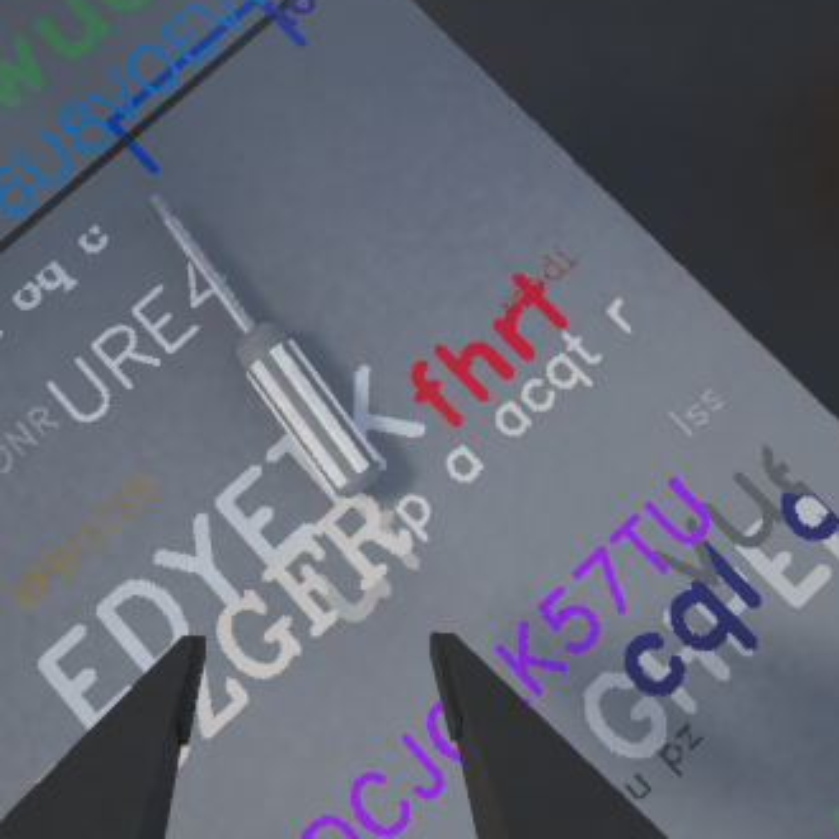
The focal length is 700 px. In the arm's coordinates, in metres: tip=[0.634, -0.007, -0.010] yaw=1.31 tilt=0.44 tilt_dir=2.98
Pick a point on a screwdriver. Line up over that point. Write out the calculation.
Screwdriver: pixel (286, 380)
Going straight down, the gripper lands at: (326, 582)
Gap right in the image ≈ -0.012 m
Gap up in the image ≈ 0.065 m
Image right, in the arm's axes = (cos(yaw), sin(yaw)) = (cos(1.31), sin(1.31)) = (0.258, 0.966)
Image up, in the arm's axes = (-sin(yaw), cos(yaw)) = (-0.966, 0.258)
Move = gap right × image right + gap up × image up = -0.012 × (0.258, 0.966) + 0.065 × (-0.966, 0.258) = (-0.066, 0.005) m
Goal = tip + move = (0.634, -0.007) + (-0.066, 0.005) = (0.568, -0.002) m
Length of the move = √((-0.066)² + 0.005²) = 0.066 m
Lined up to begin with (within 0.02 m)? 0.066 ≥ 0.02, so no
